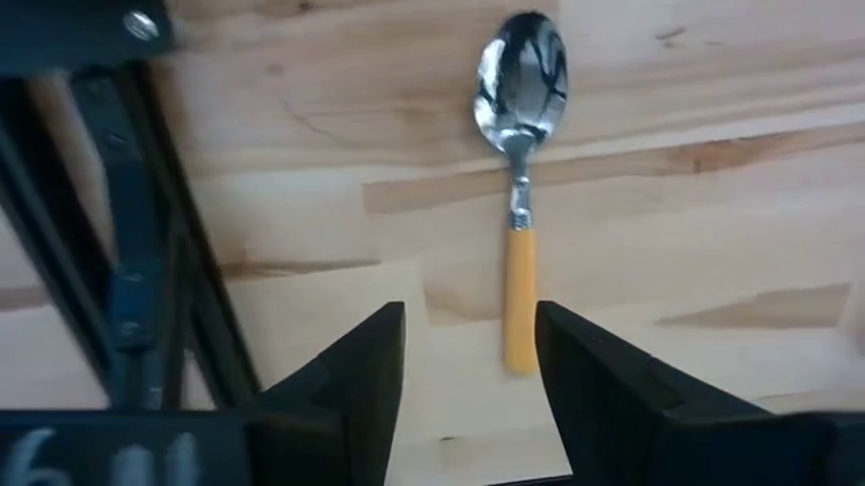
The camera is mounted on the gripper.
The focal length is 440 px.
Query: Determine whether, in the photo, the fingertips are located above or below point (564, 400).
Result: Above
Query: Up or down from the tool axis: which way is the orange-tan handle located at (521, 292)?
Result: Down
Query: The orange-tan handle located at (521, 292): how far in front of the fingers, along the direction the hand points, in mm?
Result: 122 millimetres
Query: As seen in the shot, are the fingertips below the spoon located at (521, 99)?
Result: Yes
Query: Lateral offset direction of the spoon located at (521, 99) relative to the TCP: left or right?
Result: Right
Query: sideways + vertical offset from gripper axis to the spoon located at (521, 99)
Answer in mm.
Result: 27 millimetres right, 51 millimetres up
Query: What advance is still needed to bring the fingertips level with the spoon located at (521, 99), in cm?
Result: 10.6 centimetres
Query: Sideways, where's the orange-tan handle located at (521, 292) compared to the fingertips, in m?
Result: 0.037 metres right
